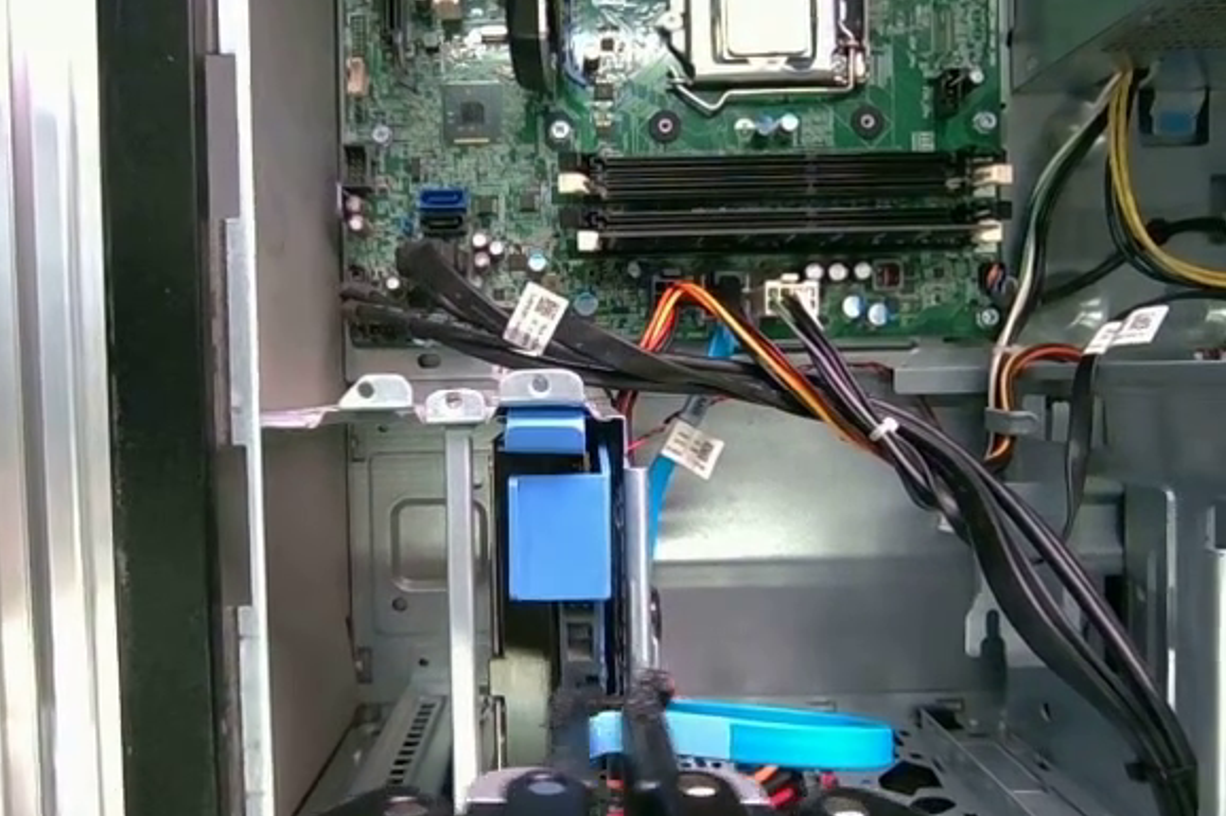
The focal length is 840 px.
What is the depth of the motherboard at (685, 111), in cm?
31.4
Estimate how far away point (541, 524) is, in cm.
17.4
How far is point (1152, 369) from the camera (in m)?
0.226
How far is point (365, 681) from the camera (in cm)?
32.8
